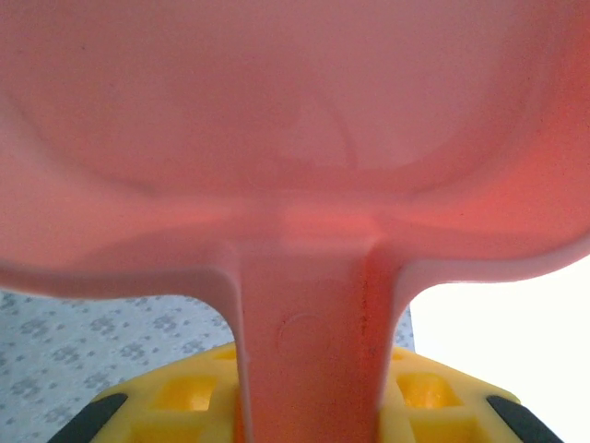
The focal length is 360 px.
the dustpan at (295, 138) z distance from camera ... 8.3 centimetres
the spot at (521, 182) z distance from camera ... 7.9 centimetres
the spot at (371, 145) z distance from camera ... 8.5 centimetres
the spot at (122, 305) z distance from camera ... 79.7 centimetres
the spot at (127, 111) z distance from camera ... 7.8 centimetres
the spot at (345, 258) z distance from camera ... 6.0 centimetres
